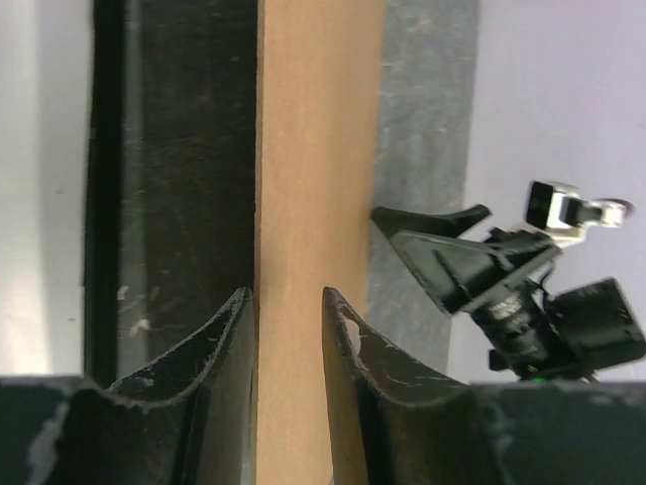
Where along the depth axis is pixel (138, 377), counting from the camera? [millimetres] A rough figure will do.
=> 75 millimeters
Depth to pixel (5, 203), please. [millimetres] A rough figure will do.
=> 165 millimeters
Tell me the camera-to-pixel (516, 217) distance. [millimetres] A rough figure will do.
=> 706 millimeters
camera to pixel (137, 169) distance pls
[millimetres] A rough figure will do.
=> 214 millimeters
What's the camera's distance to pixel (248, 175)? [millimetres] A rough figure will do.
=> 283 millimeters
